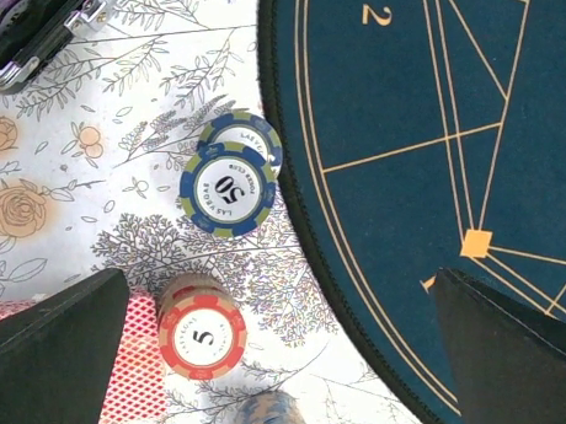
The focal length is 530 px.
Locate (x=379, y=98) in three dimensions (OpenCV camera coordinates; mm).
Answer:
(53, -62, 291)

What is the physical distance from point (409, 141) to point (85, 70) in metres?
0.177

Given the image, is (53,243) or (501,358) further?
(53,243)

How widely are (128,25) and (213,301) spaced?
149 millimetres

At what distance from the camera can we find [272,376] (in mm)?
296

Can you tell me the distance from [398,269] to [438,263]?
25 millimetres

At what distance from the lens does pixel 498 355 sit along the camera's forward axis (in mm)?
105

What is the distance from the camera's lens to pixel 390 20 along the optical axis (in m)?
0.289

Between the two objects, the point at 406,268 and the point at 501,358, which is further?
the point at 406,268

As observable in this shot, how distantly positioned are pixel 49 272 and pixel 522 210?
10.44 inches

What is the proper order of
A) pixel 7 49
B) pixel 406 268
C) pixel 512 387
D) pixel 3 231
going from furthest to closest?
pixel 406 268
pixel 3 231
pixel 7 49
pixel 512 387

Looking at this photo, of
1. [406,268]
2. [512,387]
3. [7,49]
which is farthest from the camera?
[406,268]

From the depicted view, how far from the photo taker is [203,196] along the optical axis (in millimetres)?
220

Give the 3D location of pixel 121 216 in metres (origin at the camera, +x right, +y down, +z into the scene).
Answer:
(-0.085, 0.003, 0.279)

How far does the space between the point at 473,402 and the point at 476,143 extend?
0.211 metres

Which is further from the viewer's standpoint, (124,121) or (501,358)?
(124,121)

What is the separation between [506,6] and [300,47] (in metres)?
0.123

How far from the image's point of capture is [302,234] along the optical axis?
0.949ft

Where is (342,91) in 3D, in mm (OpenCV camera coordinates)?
(33, -66, 287)

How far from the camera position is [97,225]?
277mm

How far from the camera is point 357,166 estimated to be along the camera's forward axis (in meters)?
0.291

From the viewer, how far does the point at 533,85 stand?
0.304m

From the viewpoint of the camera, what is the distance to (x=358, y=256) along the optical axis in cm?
29.4
